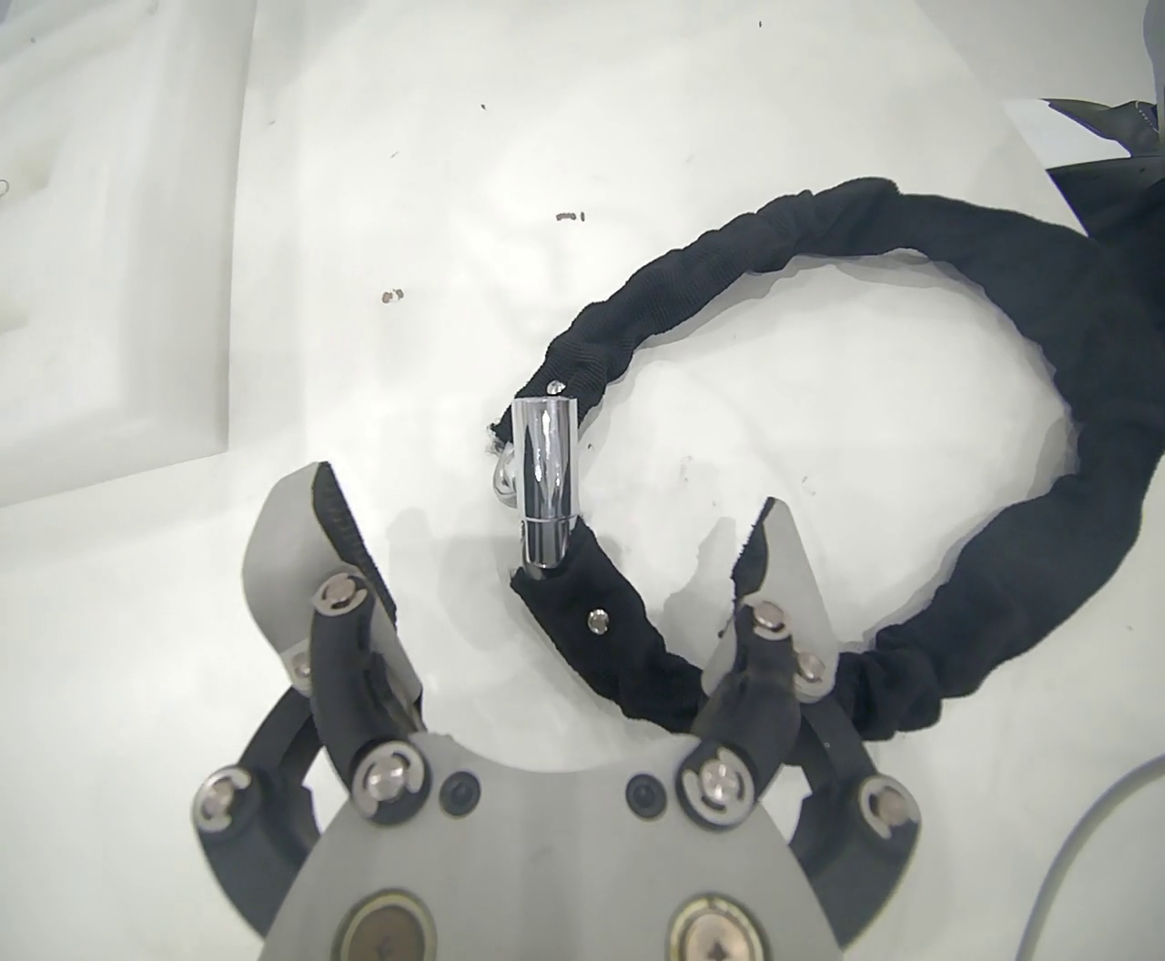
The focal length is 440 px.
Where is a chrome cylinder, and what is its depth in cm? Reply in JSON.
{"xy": [543, 421], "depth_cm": 12.0}
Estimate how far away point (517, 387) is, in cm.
16.1
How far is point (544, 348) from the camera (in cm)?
16.4
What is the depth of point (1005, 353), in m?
0.146
